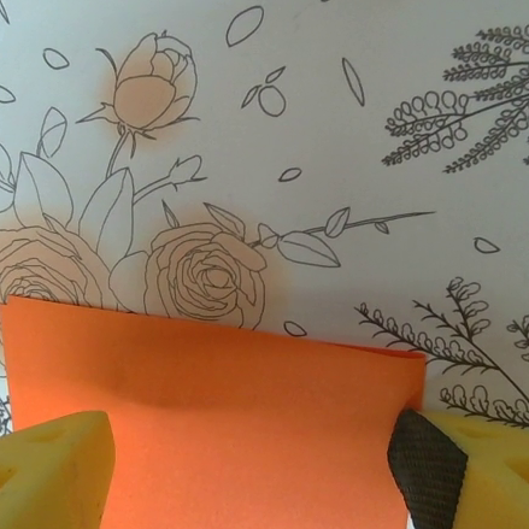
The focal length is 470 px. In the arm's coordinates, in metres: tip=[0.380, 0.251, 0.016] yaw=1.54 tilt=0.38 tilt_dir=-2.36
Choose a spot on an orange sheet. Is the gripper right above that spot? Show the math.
Orange sheet: at (251, 434)
Spot straight below the gripper: (268, 416)
Error right in the image ≈ -0.004 m
Error up in the image ≈ -0.004 m
Image right, in the arm's axes = (cos(yaw), sin(yaw)) = (cos(1.54), sin(1.54)) = (0.031, 1.000)
Image up, in the arm's axes = (-sin(yaw), cos(yaw)) = (-1.000, 0.031)
Move = error right × image right + error up × image up = -0.004 × (0.031, 1.000) + (-0.004) × (-1.000, 0.031) = (0.004, -0.004) m
Goal = tip + move = (0.380, 0.251) + (0.004, -0.004) = (0.384, 0.247) m
Length of the move = √(0.004² + (-0.004)²) = 0.006 m
Lined up (within 0.02 m)? 0.006 < 0.02, so yes
